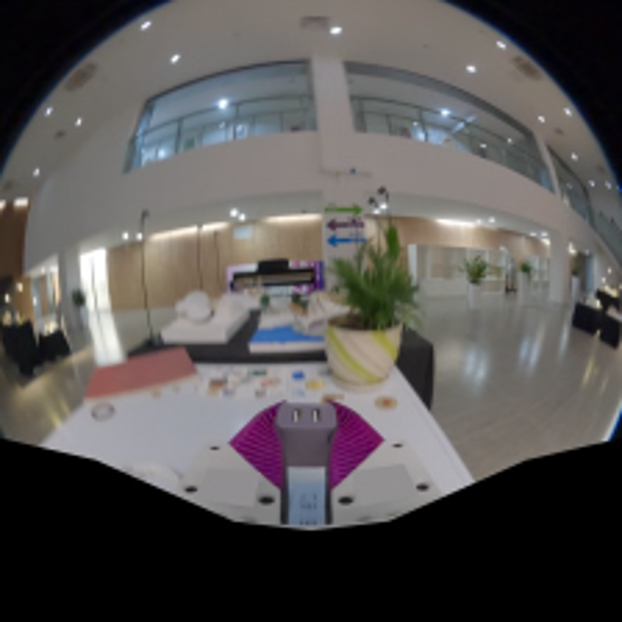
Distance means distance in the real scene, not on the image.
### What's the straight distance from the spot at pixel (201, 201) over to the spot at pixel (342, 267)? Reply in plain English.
Straight line: 3.70 metres.

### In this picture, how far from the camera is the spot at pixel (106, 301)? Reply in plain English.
5.18 metres, roughly.

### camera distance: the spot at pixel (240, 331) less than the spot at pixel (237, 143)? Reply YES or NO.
YES.

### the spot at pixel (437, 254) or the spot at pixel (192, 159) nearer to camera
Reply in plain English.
The spot at pixel (192, 159) is the nearer one.

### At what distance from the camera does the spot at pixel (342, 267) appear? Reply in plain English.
I'd say 0.50 metres.

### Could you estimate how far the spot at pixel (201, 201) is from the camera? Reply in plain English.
Maybe 3.28 metres.

